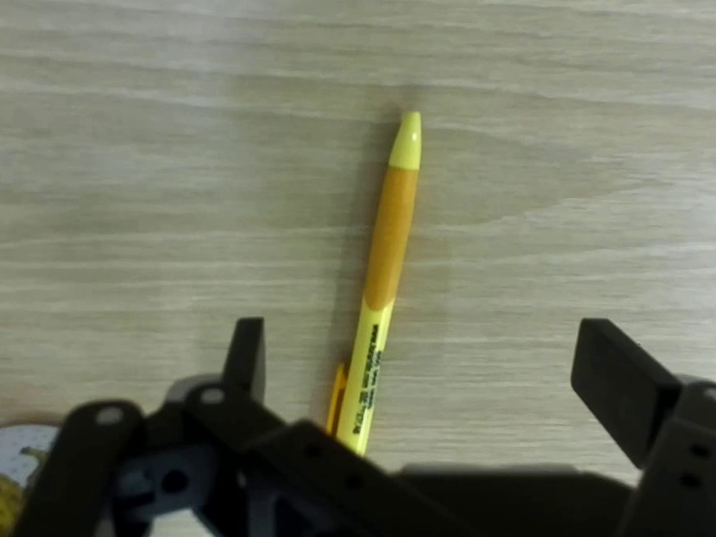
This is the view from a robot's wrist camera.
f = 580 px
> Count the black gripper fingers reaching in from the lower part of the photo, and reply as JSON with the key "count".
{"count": 2}
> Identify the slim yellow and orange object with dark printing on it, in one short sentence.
It is a pen.
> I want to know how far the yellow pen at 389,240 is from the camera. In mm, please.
Around 174 mm
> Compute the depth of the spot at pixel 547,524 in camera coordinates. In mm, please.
Around 87 mm
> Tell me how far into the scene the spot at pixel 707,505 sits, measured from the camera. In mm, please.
Around 83 mm
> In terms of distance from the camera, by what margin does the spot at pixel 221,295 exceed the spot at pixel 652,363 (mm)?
Around 47 mm
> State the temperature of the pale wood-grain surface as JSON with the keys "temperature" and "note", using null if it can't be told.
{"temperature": null, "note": "The surface's temperature can't be told from a photo."}
